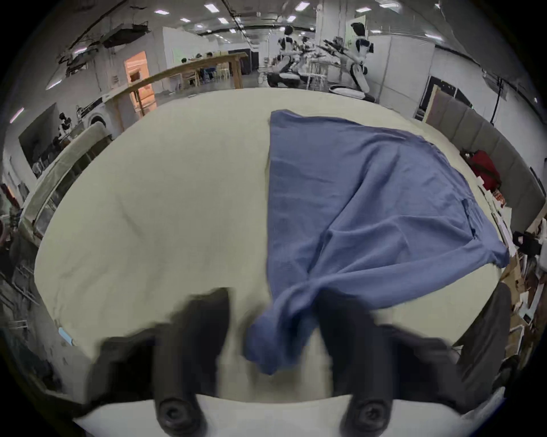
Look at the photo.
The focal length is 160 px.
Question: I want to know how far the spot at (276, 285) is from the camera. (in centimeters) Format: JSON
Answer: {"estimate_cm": 13.4}

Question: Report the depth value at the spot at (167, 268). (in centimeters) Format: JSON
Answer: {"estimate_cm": 13.8}

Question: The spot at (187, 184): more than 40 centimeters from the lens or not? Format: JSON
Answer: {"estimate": false}

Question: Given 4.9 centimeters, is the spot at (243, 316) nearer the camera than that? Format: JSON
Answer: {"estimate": false}

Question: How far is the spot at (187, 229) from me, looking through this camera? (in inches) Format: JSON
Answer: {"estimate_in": 6.5}

